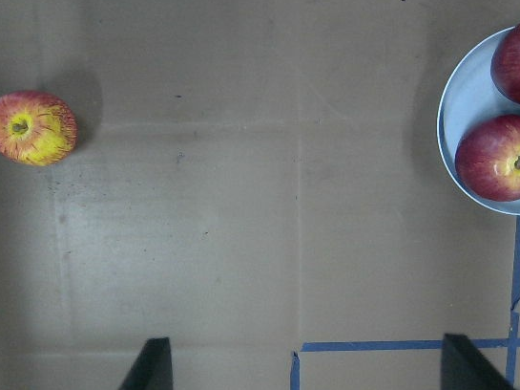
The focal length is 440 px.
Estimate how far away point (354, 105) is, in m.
0.442
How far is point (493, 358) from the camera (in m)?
0.484
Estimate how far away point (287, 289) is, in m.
0.470
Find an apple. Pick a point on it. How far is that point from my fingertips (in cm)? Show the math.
Where the fingertips would meet: pixel (303, 347), depth ≈ 16.0 cm
Apple: pixel (31, 124), depth ≈ 38.4 cm
Forward = object depth - fingertip depth = 38.4 - 16.0 = 22.4 cm
Right of the fingertips ≈ -22.0 cm
Down from the fingertips ≈ -11.3 cm
Distance = √(forward² + right² + down²) = √(22.4² + (-22.0)² + (-11.3)²) = 33.4 cm
